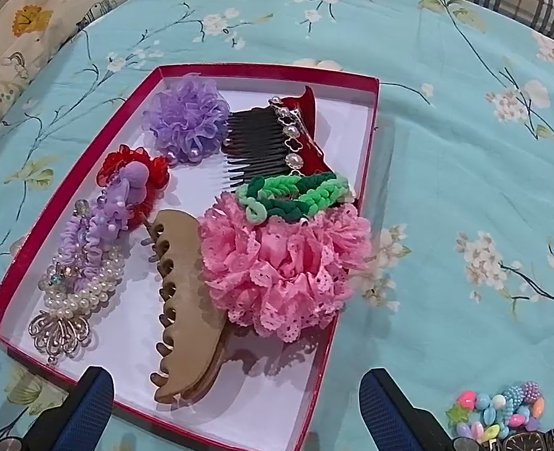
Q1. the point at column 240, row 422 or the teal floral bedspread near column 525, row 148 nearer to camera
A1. the point at column 240, row 422

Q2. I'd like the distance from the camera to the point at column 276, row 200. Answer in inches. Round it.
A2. 7 inches

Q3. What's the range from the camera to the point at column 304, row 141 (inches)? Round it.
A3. 10 inches

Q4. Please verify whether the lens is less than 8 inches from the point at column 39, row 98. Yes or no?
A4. no

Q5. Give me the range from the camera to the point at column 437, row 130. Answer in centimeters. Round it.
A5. 29 centimeters

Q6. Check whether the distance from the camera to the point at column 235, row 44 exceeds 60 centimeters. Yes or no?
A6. no

